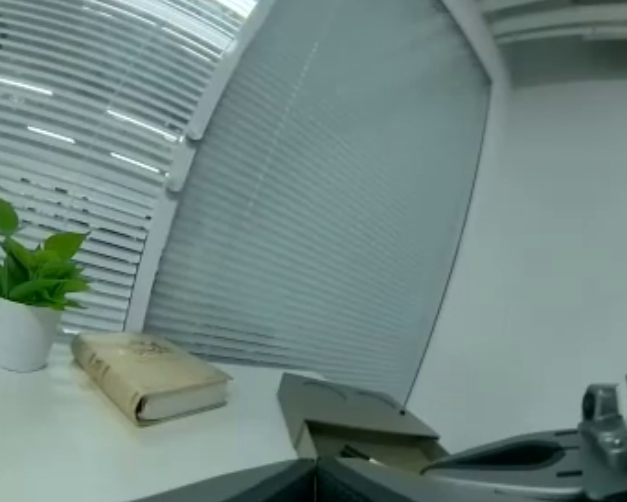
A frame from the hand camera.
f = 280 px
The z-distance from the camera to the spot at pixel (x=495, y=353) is 945 mm.
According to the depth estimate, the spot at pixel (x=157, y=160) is 483 mm from the camera.
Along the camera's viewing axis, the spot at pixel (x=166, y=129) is 490 mm out.
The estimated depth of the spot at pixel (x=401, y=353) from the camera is 983 mm.
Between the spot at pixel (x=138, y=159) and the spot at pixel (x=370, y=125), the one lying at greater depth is the spot at pixel (x=370, y=125).
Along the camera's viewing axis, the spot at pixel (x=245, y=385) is 470 mm out.
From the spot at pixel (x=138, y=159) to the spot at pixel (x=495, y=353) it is 1284 mm.
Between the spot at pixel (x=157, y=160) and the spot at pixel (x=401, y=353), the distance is 977 mm.
